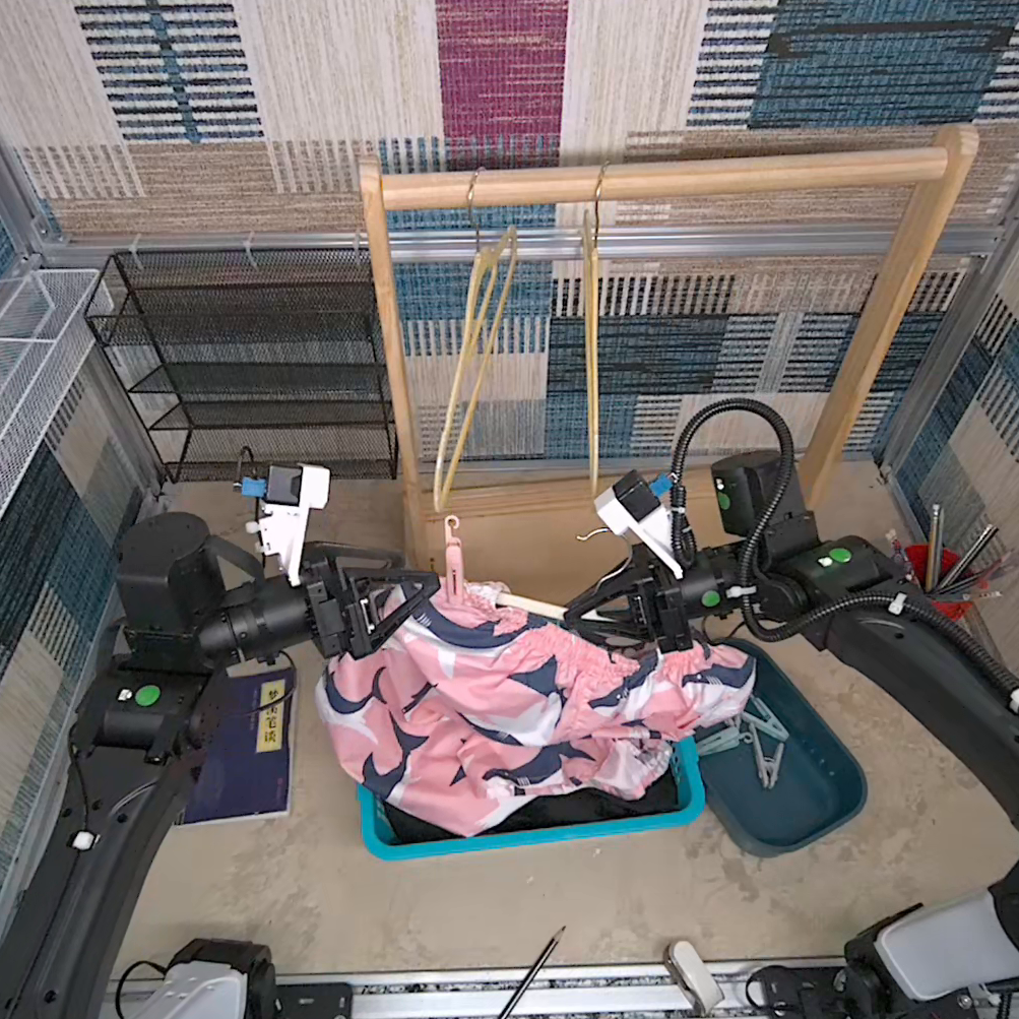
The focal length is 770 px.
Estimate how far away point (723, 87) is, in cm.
83.6
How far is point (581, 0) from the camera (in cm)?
76.5
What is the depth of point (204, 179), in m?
0.898
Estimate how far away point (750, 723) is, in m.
0.939
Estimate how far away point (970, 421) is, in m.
1.073
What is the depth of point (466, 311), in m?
0.707
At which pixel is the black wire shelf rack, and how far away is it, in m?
(241, 365), 1.116 m
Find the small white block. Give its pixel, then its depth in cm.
(688, 973), 75.3 cm
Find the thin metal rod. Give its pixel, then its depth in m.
(545, 957), 0.789 m
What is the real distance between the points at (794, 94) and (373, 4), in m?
0.458
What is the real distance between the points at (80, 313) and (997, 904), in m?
0.997
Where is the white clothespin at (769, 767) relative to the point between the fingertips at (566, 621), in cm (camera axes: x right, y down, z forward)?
25.6, 19.2, 20.2
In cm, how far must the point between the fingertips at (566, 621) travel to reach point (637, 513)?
12.3
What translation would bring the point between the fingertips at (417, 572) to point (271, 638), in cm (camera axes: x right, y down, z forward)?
-10.3, 4.7, -6.6
